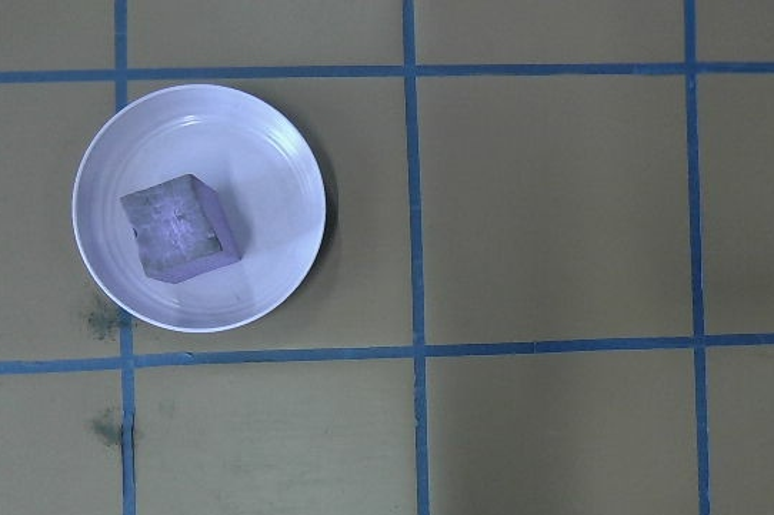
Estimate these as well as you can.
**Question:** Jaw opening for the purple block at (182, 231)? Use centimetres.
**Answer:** The purple block at (182, 231): about 6.7 cm.

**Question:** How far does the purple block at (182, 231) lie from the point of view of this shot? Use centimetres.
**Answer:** 48.7 cm, roughly.

